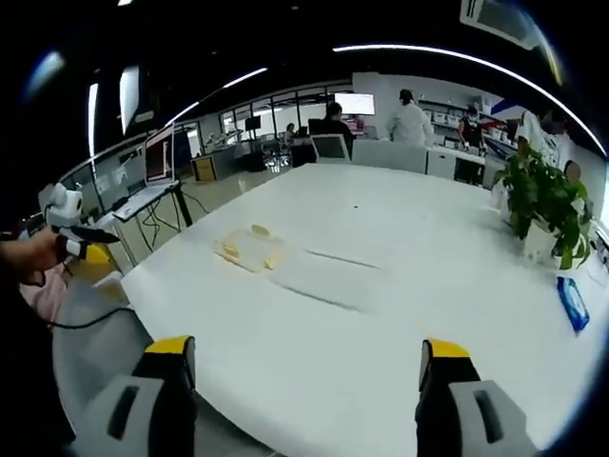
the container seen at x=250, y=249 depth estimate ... 45.4 cm
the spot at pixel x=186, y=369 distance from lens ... 6.9 cm
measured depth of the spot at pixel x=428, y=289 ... 29.3 cm
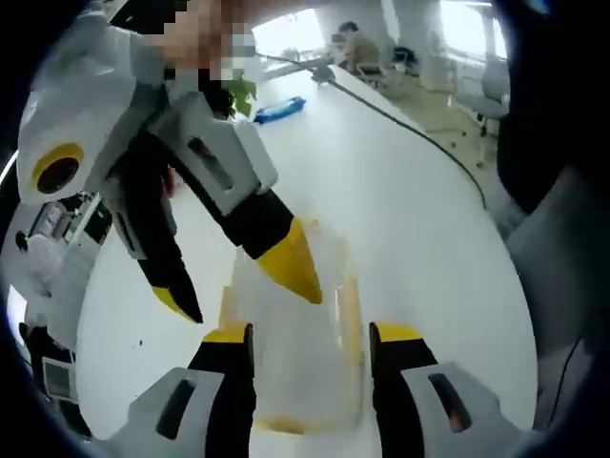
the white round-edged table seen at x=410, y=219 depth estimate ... 24.5 cm
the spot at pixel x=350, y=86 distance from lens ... 68.4 cm
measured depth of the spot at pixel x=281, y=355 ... 18.4 cm
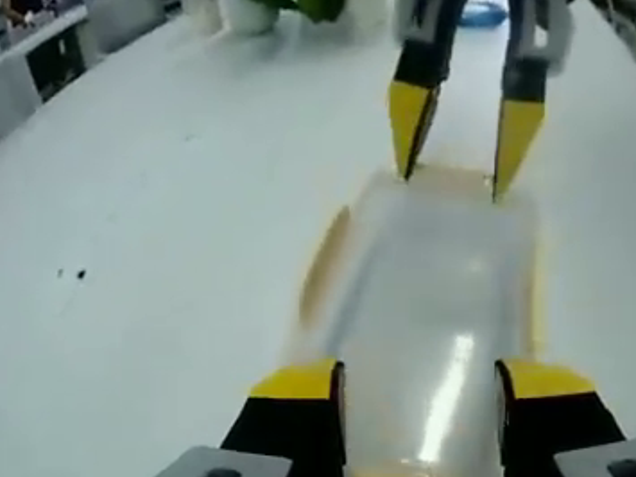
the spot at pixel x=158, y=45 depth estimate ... 76.3 cm
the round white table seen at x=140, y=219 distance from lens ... 34.8 cm
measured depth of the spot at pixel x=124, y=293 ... 29.1 cm
